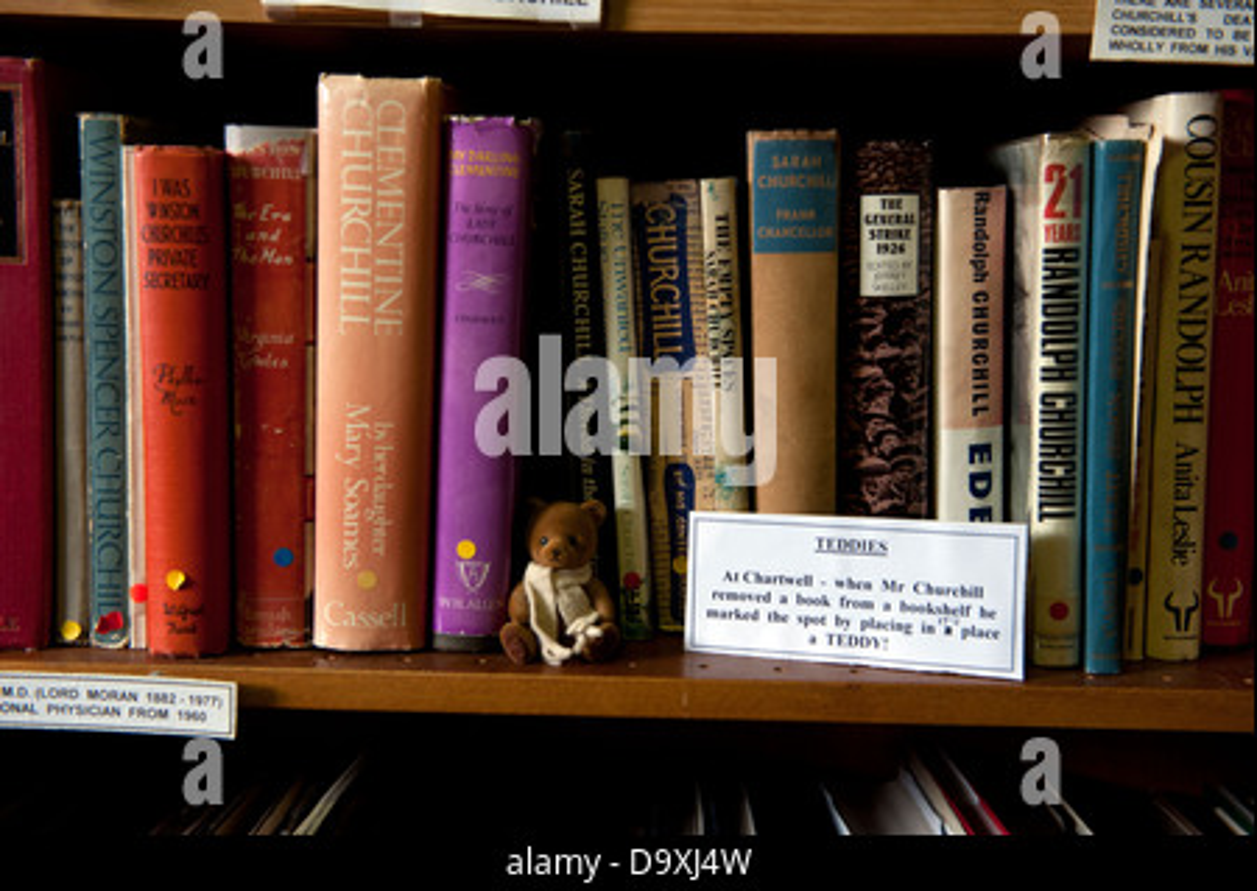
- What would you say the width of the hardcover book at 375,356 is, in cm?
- 4.6 centimetres
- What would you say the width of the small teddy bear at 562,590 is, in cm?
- 4.1 centimetres
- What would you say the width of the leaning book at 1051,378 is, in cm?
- 2.8 centimetres
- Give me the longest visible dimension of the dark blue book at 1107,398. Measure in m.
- 0.217 metres
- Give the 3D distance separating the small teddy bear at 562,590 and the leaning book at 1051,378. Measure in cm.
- 22.2 centimetres
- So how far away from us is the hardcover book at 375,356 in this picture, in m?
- 0.548 metres
